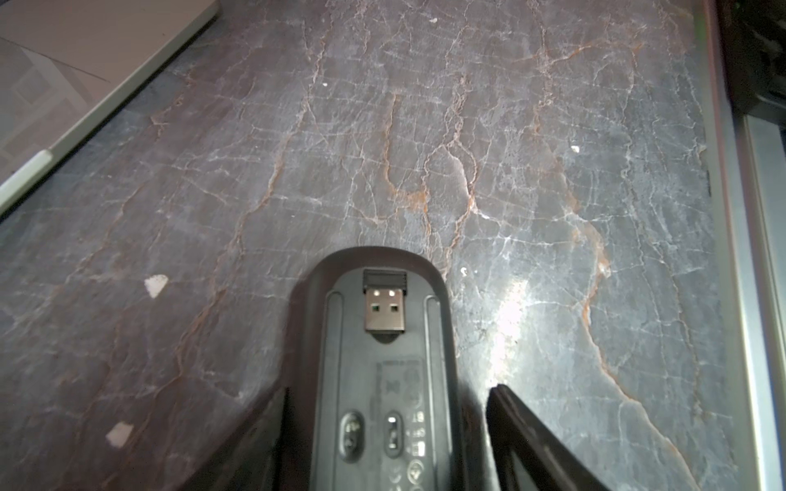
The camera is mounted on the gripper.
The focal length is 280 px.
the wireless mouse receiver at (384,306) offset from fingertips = left 0.2 cm, up 3.0 cm, forward 0.9 cm
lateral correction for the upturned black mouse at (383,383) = left 0.2 cm
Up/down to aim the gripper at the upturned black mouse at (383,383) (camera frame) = up
